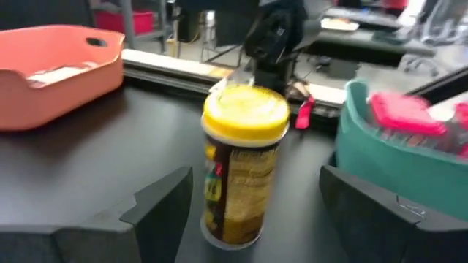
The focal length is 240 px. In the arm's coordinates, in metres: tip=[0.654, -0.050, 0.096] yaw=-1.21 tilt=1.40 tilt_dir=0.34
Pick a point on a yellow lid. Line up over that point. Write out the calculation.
Yellow lid: at (246, 112)
Spot straight below the gripper: below the picture
Gap right in the picture: about -0.006 m
Gap up in the picture: about 0.028 m
Picture right, in the arm's axes = (cos(yaw), sin(yaw)) = (cos(-1.21), sin(-1.21)) = (0.353, -0.936)
Picture up, in the arm's axes = (-sin(yaw), cos(yaw)) = (0.936, 0.353)
Move = gap right * picture right + gap up * picture up = -0.006 * (0.353, -0.936) + 0.028 * (0.936, 0.353) = (0.024, 0.015) m
Goal = tip + move = (0.654, -0.050) + (0.024, 0.015) = (0.678, -0.035) m
Distance to move = sqrt(0.024^2 + 0.015^2) = 0.028 m
Lined up to begin with (within 0.02 m)? 0.028 >= 0.02, so no
